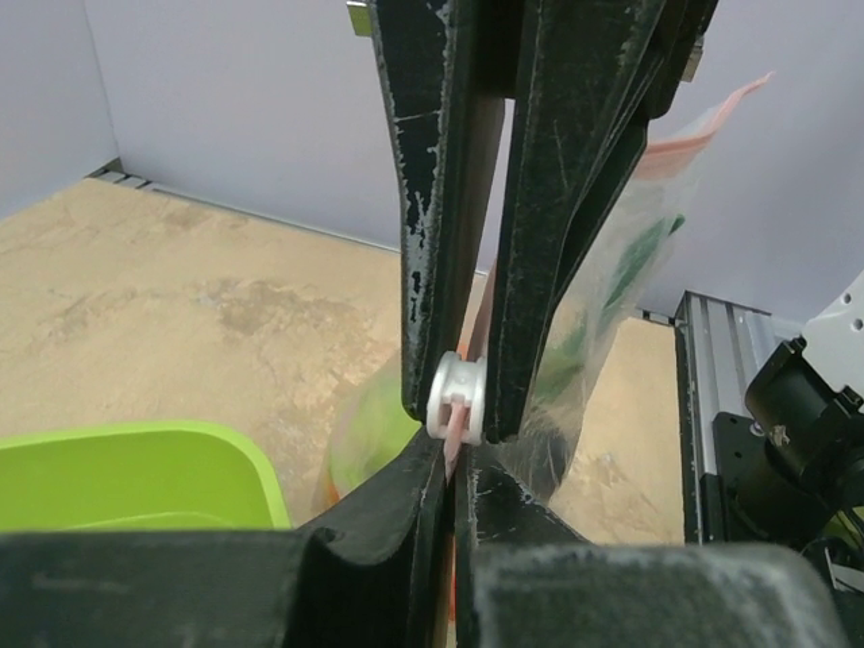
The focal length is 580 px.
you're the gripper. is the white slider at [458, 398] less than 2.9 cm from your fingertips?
No.
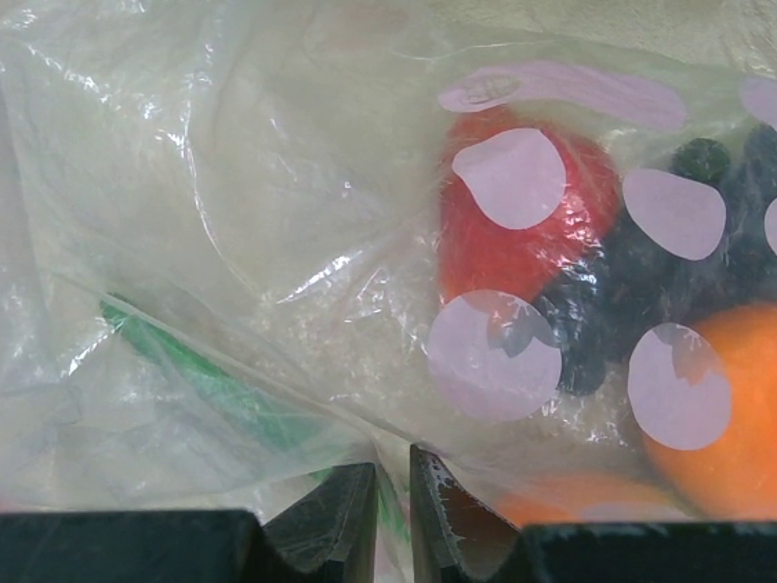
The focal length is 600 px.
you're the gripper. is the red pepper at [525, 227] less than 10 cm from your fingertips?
Yes.
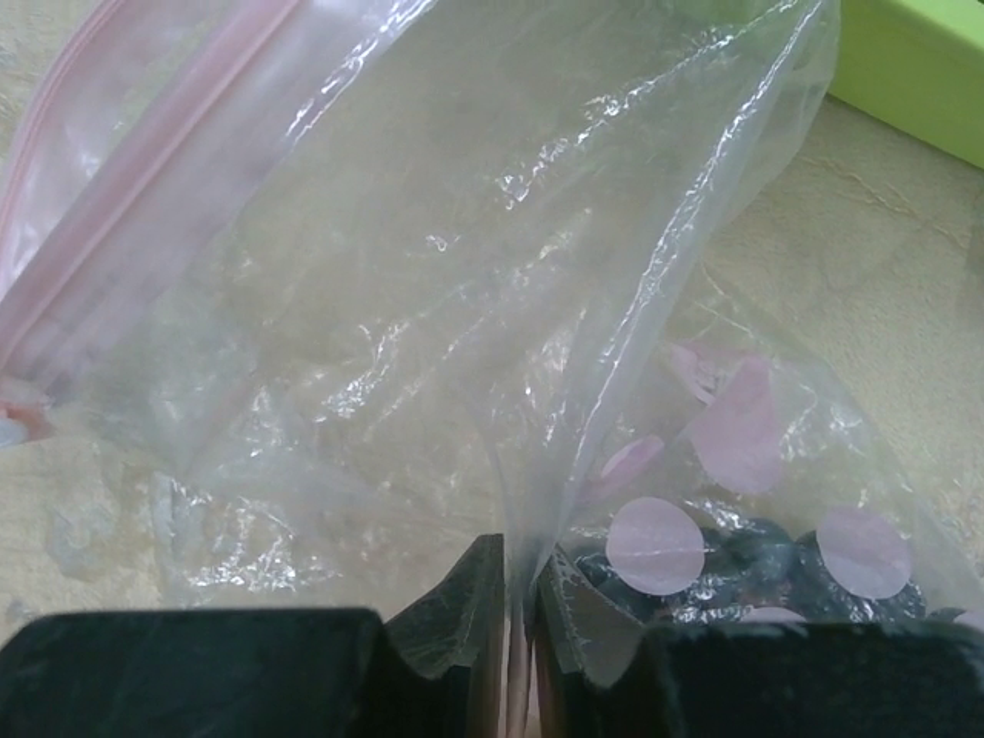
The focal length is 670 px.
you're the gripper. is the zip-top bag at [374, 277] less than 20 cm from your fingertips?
Yes.
